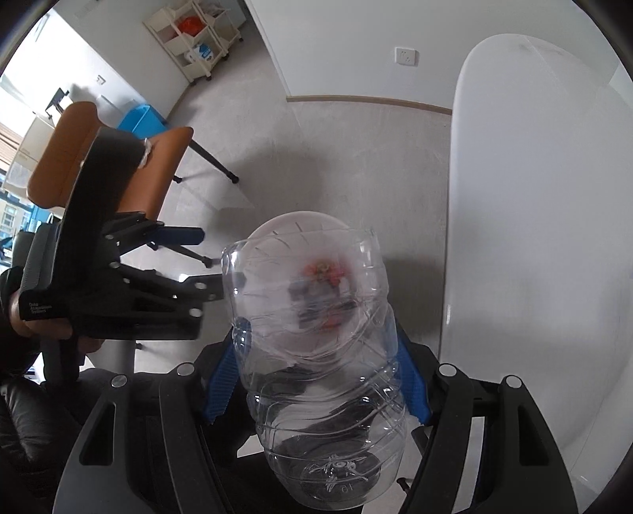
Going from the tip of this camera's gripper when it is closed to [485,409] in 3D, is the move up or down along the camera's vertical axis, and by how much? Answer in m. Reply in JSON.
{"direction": "down", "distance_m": 0.018}

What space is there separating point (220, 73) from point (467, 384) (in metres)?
2.198

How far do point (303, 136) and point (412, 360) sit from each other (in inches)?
46.57

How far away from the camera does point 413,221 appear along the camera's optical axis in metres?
0.890

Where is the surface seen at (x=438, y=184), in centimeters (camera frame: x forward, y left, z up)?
(89.9, -51.4, 31.2)

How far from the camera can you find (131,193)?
0.656 m

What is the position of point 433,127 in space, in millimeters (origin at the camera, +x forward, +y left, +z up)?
(958, -571, 638)

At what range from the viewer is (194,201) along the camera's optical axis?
113.7 cm

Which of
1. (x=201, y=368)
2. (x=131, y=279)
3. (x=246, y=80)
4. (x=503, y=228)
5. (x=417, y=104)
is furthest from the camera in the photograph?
(x=246, y=80)

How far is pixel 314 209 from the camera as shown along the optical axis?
982 millimetres

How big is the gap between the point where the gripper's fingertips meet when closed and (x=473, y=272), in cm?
10.8

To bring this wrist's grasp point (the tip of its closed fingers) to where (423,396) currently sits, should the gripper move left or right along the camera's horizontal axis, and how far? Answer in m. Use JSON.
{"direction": "right", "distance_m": 0.036}

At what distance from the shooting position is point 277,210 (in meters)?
1.017

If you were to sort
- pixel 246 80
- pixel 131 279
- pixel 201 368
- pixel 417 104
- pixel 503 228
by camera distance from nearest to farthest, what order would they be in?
pixel 201 368 < pixel 131 279 < pixel 503 228 < pixel 417 104 < pixel 246 80

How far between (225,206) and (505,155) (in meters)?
1.117

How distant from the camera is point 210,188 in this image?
1.129 meters

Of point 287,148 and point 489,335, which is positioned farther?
point 287,148

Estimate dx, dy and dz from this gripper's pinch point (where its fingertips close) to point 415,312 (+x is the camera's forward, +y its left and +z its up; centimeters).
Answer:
(69.1, -36.1, -16.0)

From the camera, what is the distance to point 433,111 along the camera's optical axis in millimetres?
975

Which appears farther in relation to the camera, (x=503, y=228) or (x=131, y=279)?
(x=503, y=228)

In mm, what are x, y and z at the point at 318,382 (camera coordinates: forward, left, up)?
(92, -1, -51)

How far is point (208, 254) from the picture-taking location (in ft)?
3.436

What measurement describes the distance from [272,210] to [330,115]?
584mm

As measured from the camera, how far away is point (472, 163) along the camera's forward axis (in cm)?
15.3

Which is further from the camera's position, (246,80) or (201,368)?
(246,80)

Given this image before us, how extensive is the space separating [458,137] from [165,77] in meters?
2.074

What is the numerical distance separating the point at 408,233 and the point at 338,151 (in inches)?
18.93
